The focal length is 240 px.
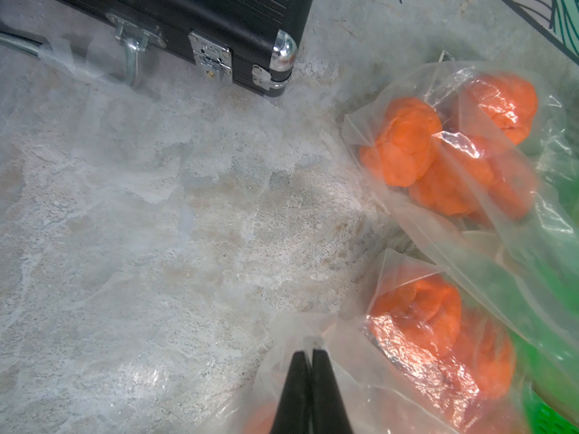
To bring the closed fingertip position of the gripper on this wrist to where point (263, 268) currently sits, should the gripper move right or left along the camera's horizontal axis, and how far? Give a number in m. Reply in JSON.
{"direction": "left", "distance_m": 0.030}

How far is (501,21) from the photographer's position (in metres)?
0.28

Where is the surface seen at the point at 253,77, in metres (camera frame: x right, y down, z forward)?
(-0.026, -0.096, 0.183)

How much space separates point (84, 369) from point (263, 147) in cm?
20.7

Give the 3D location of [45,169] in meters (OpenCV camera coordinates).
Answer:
(-0.172, -0.032, 0.187)

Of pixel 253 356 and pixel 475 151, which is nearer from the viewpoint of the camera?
pixel 475 151

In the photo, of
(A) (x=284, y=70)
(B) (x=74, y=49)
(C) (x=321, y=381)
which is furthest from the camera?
(B) (x=74, y=49)

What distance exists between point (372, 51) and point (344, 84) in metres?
0.05

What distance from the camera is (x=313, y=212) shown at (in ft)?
0.73

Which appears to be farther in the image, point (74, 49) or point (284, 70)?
point (74, 49)

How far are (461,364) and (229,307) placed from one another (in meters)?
0.19

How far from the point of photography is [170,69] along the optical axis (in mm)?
203

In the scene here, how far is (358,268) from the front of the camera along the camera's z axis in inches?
9.07

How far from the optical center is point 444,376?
0.18 m

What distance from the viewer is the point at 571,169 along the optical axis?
196 mm

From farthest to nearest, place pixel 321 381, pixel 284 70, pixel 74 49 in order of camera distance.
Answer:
pixel 74 49
pixel 284 70
pixel 321 381

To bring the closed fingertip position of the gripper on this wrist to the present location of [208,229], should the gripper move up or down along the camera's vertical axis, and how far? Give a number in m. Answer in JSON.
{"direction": "up", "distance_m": 0.042}

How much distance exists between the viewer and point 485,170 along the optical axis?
18.0 cm

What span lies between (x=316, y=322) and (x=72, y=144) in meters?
0.23

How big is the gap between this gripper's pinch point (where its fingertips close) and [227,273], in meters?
0.13

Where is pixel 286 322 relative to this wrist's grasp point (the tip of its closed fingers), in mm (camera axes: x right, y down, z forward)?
(-10, 36, 122)

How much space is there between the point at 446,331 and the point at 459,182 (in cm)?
10.8

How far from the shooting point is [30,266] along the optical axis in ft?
0.60

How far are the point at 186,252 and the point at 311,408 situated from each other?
16.0 centimetres

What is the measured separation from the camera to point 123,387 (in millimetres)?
192

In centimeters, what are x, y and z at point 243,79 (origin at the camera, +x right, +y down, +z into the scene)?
(-3.4, -9.8, 19.1)

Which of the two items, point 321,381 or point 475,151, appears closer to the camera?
point 321,381
